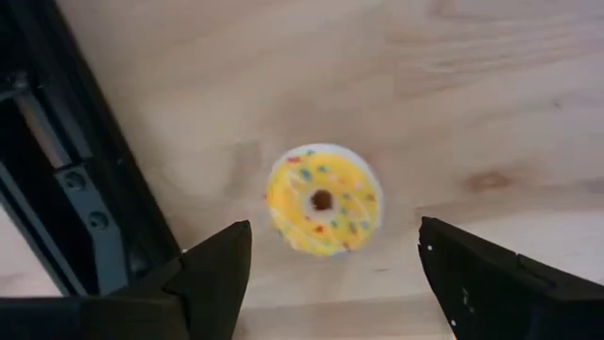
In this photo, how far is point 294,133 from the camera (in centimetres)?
15.5

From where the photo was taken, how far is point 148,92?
0.160 meters

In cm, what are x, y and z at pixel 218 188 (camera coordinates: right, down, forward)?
(-5.0, 0.9, 17.8)

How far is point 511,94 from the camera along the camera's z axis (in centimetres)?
13.0

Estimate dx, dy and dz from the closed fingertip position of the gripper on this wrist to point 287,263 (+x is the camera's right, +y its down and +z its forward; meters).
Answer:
(-0.021, 0.037, 0.083)

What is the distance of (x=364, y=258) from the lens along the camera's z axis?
0.180 m

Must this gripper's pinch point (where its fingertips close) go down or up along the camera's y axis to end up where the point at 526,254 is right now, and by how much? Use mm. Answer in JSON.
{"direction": "down", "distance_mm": 24}

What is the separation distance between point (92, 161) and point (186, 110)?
0.191 feet

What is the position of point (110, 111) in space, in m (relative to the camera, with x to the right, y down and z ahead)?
(-0.108, -0.034, 0.168)

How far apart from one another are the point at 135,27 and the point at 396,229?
0.555ft

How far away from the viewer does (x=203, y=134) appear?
0.165 metres

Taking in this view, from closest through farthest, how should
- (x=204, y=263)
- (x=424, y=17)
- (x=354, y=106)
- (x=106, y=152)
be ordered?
(x=204, y=263)
(x=424, y=17)
(x=354, y=106)
(x=106, y=152)

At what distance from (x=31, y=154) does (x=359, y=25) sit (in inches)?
7.59

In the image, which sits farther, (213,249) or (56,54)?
(56,54)

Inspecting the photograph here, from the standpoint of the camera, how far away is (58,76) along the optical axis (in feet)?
0.444

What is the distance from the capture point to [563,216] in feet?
0.484

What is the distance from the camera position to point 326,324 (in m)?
0.209

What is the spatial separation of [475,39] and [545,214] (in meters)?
0.093

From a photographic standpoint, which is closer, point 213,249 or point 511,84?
point 213,249

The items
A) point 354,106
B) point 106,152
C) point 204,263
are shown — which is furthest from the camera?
point 106,152

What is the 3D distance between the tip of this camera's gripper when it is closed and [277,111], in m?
0.070

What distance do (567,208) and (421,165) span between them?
7.2cm

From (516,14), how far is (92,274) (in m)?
0.276

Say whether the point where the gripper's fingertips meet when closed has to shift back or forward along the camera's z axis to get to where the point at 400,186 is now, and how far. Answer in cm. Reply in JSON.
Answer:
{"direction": "forward", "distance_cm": 4.7}

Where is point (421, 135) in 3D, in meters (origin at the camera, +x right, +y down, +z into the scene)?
(0.055, -0.018, 0.144)

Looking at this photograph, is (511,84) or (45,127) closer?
(511,84)

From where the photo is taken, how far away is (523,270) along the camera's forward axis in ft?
0.215
